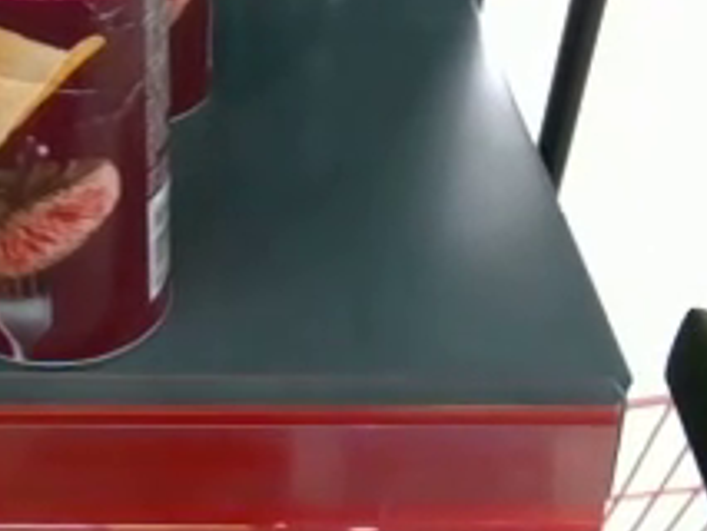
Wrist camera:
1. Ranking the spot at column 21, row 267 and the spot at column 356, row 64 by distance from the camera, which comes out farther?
The spot at column 356, row 64
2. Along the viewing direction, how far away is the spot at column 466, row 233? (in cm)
Approximately 37 cm
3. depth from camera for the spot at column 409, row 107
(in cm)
Approximately 44 cm
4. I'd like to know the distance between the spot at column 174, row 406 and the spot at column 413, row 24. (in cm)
Approximately 26 cm
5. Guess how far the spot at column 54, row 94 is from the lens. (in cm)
Approximately 25 cm
